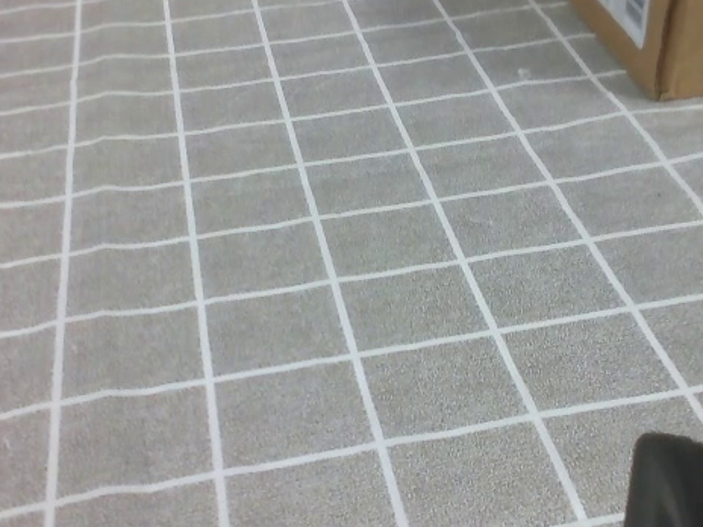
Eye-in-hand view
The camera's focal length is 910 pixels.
Looking through the camera, point x=161, y=403 is about 11 in away.
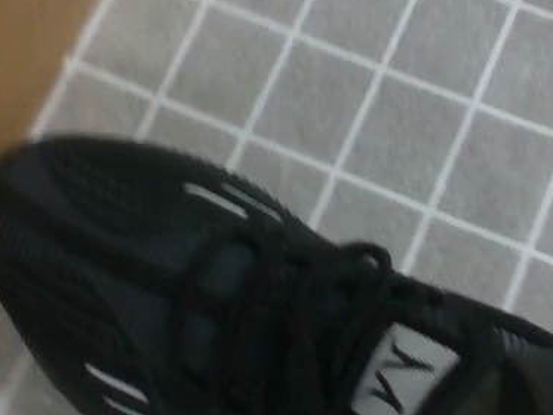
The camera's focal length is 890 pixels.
Looking through the camera, point x=15, y=110 is about 13 in away.
